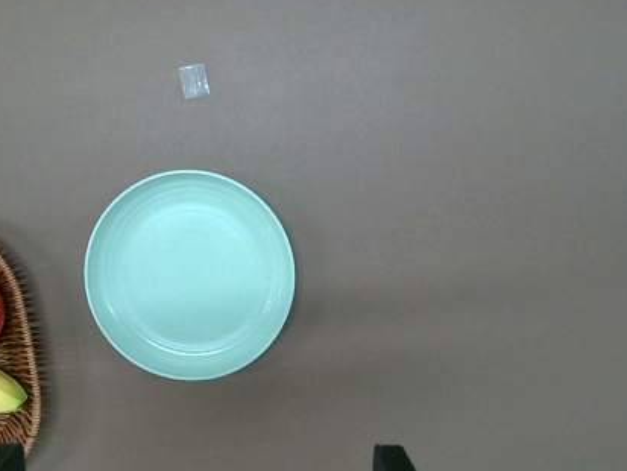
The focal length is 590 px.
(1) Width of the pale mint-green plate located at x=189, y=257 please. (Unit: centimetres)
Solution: 19.7 centimetres
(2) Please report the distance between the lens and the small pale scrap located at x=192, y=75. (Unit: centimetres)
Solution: 55.2 centimetres
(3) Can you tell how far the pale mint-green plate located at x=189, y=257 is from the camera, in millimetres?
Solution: 564 millimetres
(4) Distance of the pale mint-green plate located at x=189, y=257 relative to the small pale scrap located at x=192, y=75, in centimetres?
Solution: 17.2 centimetres
